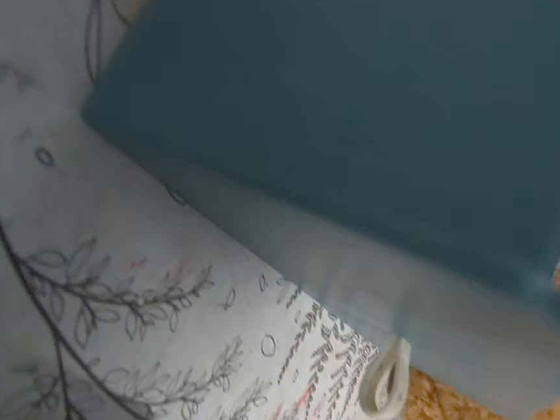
Prompt: Figure out whether the spot at (x=303, y=338) or the spot at (x=194, y=214) is nearer the camera.
1) the spot at (x=194, y=214)
2) the spot at (x=303, y=338)
Response: 1) the spot at (x=194, y=214)

Prompt: I'd like the distance from the camera to the spot at (x=107, y=373).
1) 22 cm
2) 8 cm
3) 38 cm
4) 13 cm
Response: 2) 8 cm

Prompt: Judging by depth only, is the spot at (x=186, y=343) nearer to the viewer than the spot at (x=452, y=397)?
1) No
2) Yes
Response: 2) Yes

Prompt: Estimate the camera's range to the spot at (x=34, y=235).
1) 3 cm
2) 11 cm
3) 2 cm
4) 6 cm
Response: 4) 6 cm

Prompt: Depth of the spot at (x=159, y=340) from the viewer?
1) 9 cm
2) 13 cm
3) 30 cm
4) 20 cm
Response: 1) 9 cm

Prompt: Tell me how far it is between the spot at (x=194, y=214) and the spot at (x=303, y=338).
1) 3 cm
2) 5 cm
3) 8 cm
4) 12 cm
Response: 3) 8 cm

